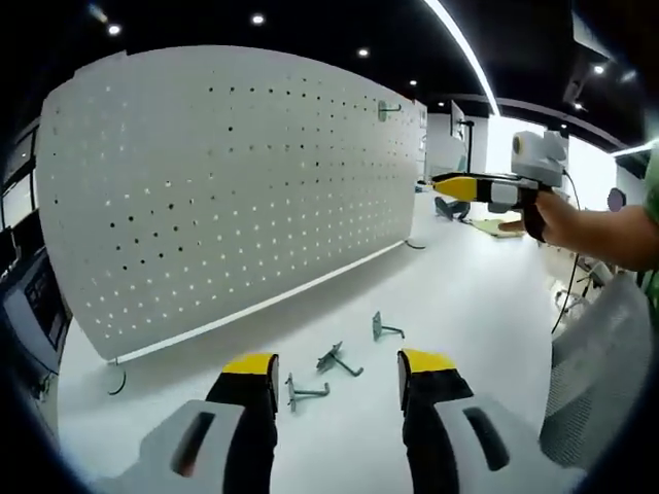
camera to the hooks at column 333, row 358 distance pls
approx. 23.5 cm
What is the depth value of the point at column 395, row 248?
approx. 53.1 cm
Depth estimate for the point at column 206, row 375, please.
approx. 19.3 cm
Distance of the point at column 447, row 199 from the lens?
approx. 125.6 cm
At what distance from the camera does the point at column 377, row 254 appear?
approx. 49.5 cm
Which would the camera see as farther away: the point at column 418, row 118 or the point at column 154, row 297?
the point at column 418, row 118
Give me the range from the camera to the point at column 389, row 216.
approx. 47.8 cm
